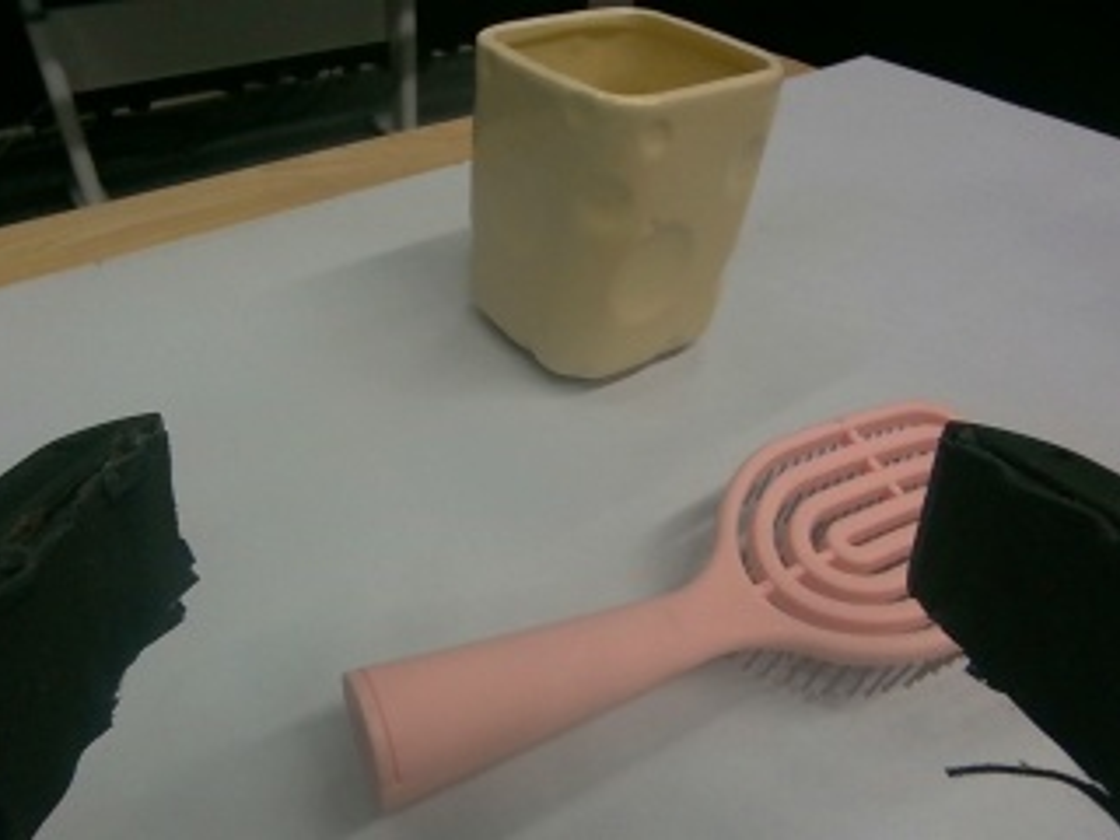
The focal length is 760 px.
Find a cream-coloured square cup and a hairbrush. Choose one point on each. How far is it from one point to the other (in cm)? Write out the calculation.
Cream-coloured square cup: at (617, 187), depth ≈ 23.3 cm
Hairbrush: at (677, 614), depth ≈ 19.3 cm
Gap across the image ≈ 12.1 cm
Depth gap = 23.3 − 19.3 = 4.0 cm
Total distance = √(gap across the image² + depth gap²) = √(12.1² + 4.0²) = 12.7 cm
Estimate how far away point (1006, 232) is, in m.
0.400
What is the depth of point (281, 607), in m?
0.219
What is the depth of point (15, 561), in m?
0.064
